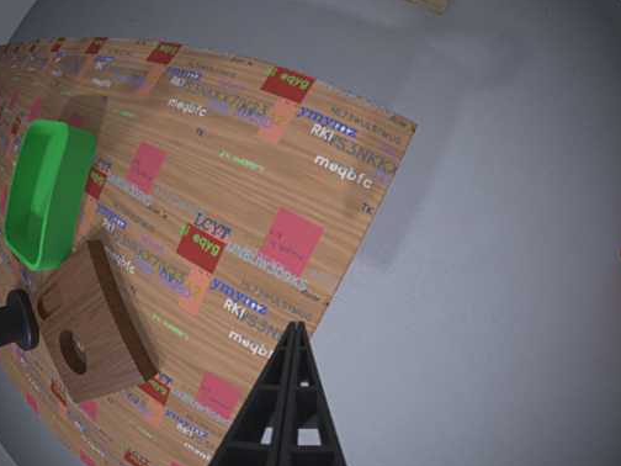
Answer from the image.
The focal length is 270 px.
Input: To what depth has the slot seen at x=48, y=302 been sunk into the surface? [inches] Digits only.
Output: 0.4
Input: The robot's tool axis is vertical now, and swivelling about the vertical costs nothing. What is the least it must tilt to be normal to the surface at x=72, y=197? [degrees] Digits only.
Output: 90
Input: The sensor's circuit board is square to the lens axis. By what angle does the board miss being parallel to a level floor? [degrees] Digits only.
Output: 5
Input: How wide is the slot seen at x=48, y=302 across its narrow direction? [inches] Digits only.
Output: 1.1
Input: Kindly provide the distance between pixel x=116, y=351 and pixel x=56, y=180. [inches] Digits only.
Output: 6.9
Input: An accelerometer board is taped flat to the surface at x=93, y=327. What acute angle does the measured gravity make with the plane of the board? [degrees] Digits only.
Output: 90
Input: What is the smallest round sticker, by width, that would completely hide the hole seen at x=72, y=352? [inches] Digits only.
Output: 2.1
